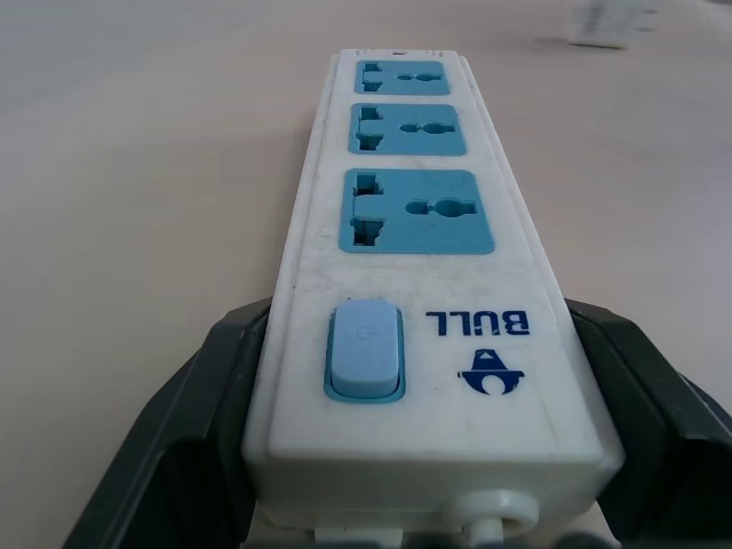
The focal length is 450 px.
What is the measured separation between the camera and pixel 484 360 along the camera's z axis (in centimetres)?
7.4

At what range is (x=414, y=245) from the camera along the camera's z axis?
9.3cm

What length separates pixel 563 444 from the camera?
6.4 cm

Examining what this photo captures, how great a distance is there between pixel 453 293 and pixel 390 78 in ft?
0.343

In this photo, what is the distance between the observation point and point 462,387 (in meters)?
0.071

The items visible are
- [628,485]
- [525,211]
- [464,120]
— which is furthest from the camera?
[464,120]

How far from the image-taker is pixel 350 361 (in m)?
0.070

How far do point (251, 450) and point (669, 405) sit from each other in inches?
2.28

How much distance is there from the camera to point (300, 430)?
0.213ft

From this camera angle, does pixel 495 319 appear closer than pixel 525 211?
Yes

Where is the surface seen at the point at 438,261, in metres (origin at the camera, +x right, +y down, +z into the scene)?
(0.014, -0.003, 0.090)

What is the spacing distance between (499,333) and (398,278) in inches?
0.84

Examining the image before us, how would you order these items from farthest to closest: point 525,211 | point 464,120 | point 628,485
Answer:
point 464,120 > point 525,211 > point 628,485

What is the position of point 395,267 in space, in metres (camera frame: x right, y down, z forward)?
(0.006, -0.002, 0.089)

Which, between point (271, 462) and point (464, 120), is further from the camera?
point (464, 120)

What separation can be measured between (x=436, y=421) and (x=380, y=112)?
10.2 cm

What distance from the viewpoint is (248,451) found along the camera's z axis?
0.210 ft

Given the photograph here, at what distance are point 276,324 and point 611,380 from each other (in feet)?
0.180

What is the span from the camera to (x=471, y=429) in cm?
6.6

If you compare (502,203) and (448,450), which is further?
(502,203)

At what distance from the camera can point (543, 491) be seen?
6.6 cm

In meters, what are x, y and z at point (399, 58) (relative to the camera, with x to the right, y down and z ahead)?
(0.013, -0.084, 0.173)
